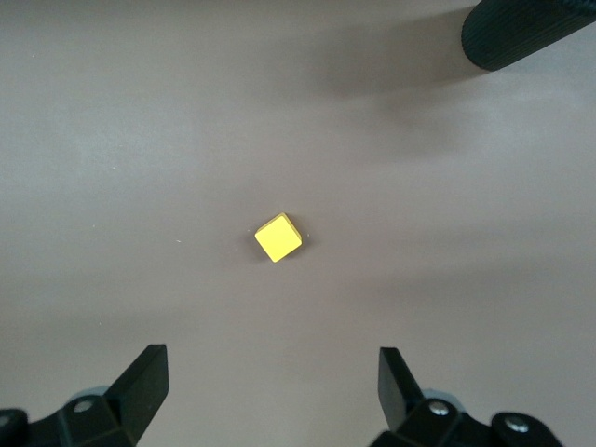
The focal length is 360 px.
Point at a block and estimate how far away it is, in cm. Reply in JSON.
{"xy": [278, 239], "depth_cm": 51.3}
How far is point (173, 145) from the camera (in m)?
0.53
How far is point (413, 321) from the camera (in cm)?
57.9
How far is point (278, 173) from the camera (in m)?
0.54
